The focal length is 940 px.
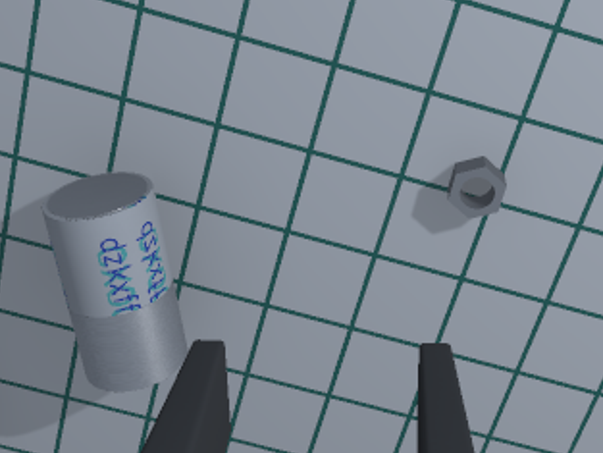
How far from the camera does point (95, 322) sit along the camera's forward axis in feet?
0.967

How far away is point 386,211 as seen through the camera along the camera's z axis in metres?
0.302

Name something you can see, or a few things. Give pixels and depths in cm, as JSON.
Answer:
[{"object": "battery", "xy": [116, 280], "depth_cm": 28.8}, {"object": "nut", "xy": [476, 203], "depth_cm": 29.2}]

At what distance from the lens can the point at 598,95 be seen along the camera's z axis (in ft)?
0.902

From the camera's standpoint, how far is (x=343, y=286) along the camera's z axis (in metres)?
0.317

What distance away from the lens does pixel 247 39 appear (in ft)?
0.920

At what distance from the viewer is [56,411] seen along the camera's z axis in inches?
14.02
